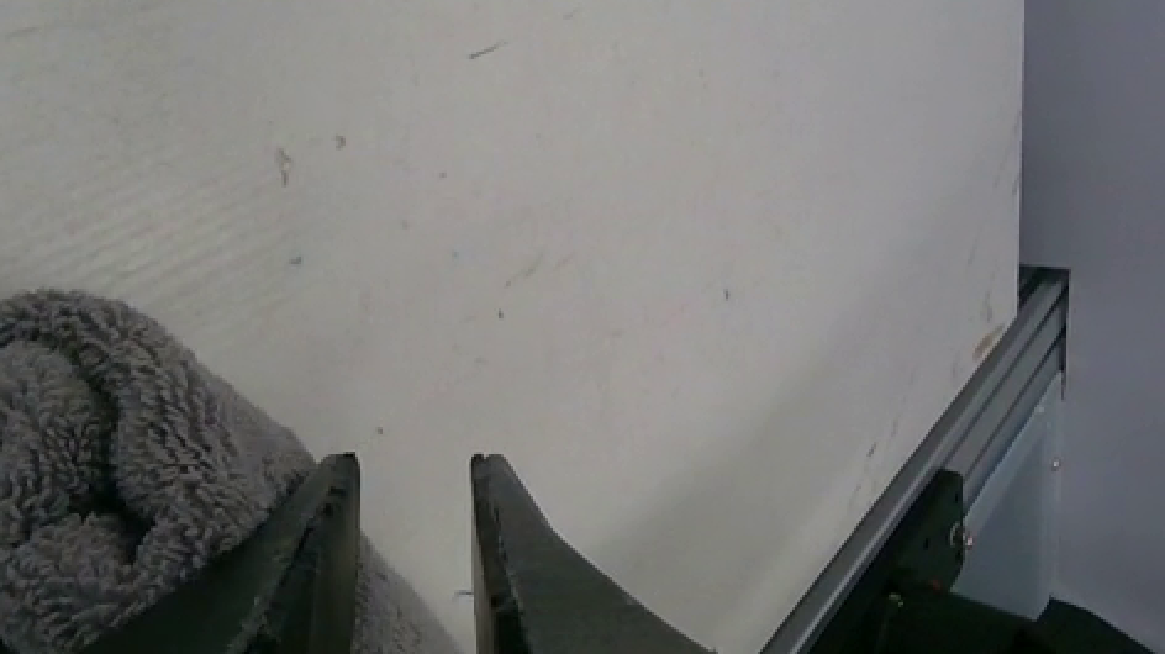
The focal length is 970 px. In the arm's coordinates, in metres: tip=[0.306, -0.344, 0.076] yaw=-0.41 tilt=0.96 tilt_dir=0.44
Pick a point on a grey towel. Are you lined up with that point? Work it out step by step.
Grey towel: pixel (55, 460)
Spot straight below the gripper: (205, 383)
Offset right in the image ~ -0.046 m
Offset up in the image ~ 0.006 m (measured in the arm's xy plane; from this camera angle, the point appears below the landing spot)
Image right, in the arm's axes = (cos(yaw), sin(yaw)) = (cos(-0.41), sin(-0.41)) = (0.917, -0.399)
Image up, in the arm's axes = (-sin(yaw), cos(yaw)) = (0.399, 0.917)
Move = offset right * image right + offset up * image up = -0.046 * (0.917, -0.399) + 0.006 * (0.399, 0.917) = (-0.040, 0.024) m
New position = tip + move = (0.306, -0.344) + (-0.040, 0.024) = (0.266, -0.320) m
Distance to move = sqrt((-0.040)**2 + 0.024**2) = 0.047 m
Lined up (within 0.02 m)? 0.047 >= 0.02, so no
